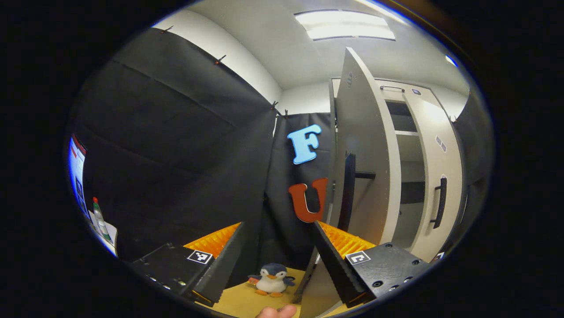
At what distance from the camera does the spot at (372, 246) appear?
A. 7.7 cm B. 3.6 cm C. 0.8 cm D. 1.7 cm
A
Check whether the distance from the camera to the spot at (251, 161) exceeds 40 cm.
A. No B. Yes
B
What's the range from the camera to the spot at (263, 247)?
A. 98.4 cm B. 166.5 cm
A
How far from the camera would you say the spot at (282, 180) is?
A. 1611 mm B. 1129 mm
B
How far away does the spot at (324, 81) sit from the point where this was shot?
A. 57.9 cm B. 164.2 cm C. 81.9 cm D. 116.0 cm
B
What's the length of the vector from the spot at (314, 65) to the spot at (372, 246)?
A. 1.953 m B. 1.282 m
A
